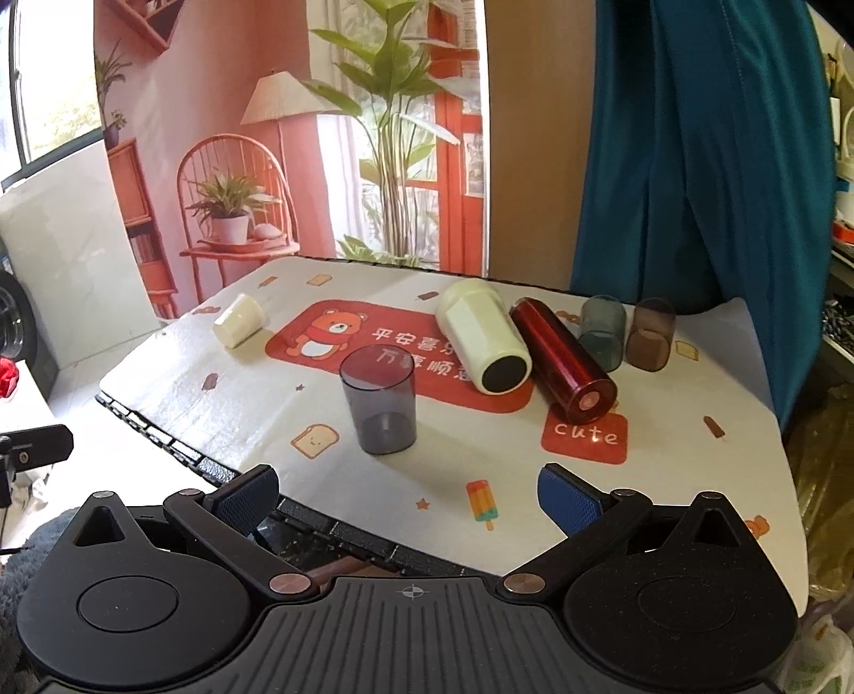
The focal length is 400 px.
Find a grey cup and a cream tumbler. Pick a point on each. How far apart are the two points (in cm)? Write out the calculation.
Grey cup: at (378, 406), depth ~ 35.1 cm
Cream tumbler: at (480, 339), depth ~ 42.9 cm
Gap in the image plane ~ 12.4 cm
Depth gap = 42.9 - 35.1 = 7.8 cm
Total distance = sqrt(gap in the image plane**2 + depth gap**2) = sqrt(12.4**2 + 7.8**2) = 14.6 cm
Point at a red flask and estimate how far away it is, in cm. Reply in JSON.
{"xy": [563, 361], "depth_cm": 41.1}
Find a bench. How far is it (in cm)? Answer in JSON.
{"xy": [693, 480], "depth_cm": 31.9}
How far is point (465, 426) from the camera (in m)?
0.416
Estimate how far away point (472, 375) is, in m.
0.435
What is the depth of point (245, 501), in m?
0.105
